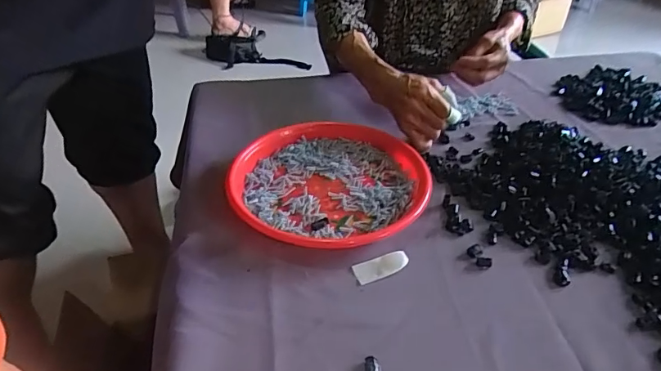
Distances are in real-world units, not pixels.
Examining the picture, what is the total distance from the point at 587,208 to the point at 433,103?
0.224 meters

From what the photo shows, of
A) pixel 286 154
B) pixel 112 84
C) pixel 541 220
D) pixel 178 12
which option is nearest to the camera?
pixel 541 220

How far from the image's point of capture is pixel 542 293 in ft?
1.466

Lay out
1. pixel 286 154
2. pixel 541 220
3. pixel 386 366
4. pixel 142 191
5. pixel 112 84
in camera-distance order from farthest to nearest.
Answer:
pixel 142 191
pixel 112 84
pixel 286 154
pixel 541 220
pixel 386 366

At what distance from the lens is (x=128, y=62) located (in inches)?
30.73

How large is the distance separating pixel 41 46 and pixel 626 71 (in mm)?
899

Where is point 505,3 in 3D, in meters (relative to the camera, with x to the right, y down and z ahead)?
(0.306, -0.319, 0.810)

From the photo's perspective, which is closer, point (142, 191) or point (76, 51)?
point (76, 51)

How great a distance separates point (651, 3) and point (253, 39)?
6.557 feet

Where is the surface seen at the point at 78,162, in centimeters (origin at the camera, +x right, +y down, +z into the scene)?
(-47.5, -4.4, 87.1)

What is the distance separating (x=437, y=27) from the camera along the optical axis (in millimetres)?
816

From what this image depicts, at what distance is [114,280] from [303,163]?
1.465 feet

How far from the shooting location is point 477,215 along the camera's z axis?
21.08 inches

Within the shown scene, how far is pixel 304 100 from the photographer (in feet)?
2.625

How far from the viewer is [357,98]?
2.472ft

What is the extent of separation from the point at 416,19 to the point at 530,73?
22.2cm

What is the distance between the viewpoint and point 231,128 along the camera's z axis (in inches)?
31.59

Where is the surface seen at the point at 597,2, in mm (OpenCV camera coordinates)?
(1348, -927, 2334)

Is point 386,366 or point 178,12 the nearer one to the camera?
point 386,366

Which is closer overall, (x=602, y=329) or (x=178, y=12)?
(x=602, y=329)

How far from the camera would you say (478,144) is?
656 millimetres

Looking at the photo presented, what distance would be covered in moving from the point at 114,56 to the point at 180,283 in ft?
1.433

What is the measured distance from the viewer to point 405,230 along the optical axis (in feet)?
1.679
